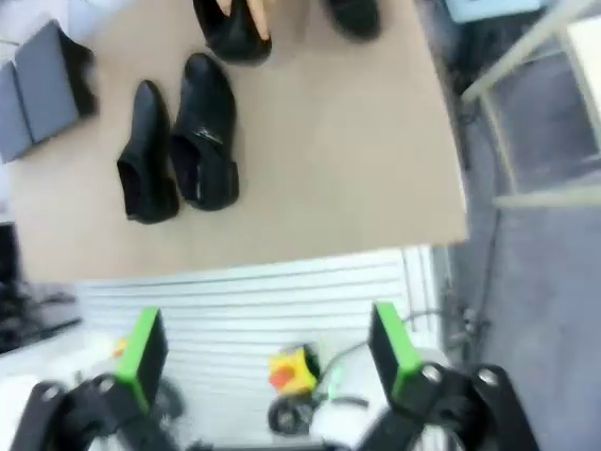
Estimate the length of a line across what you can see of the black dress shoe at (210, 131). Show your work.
Real span ≈ 10.1 cm
Edge pixels: (172, 133), (234, 131)
Span in pixels = √((234 - 172)² + (133 - 131)²) = 62 px
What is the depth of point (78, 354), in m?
0.959
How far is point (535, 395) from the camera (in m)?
1.078
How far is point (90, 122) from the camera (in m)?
0.816
